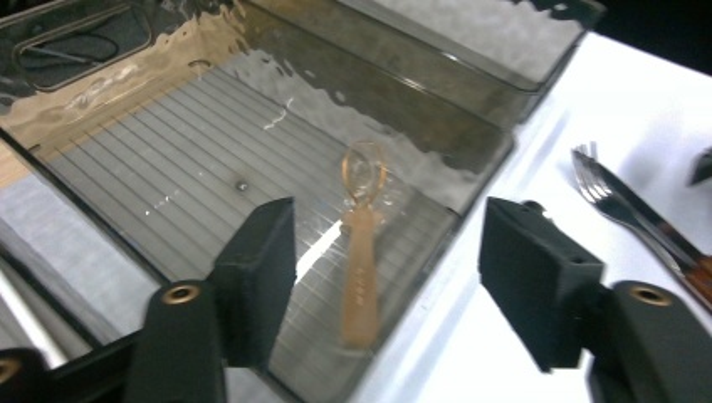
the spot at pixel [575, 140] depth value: 11.7 inches
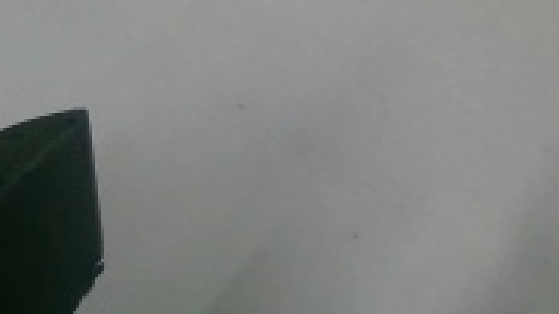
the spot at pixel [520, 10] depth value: 6.8 inches
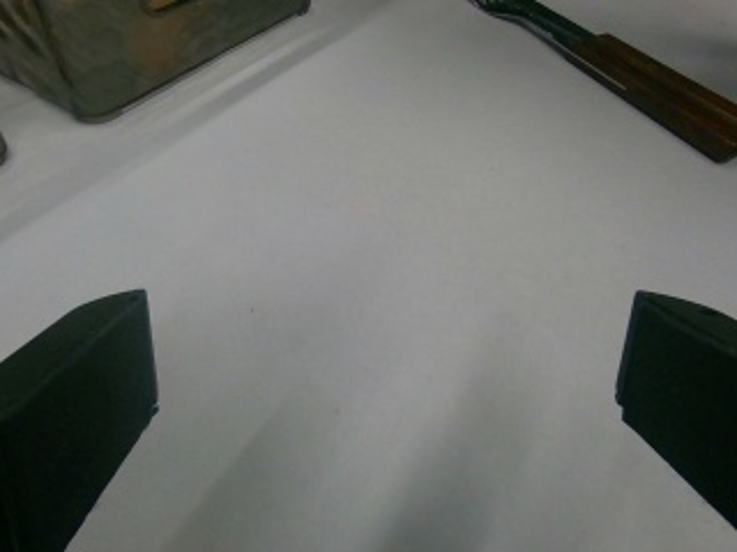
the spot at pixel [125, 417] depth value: 3.0 inches
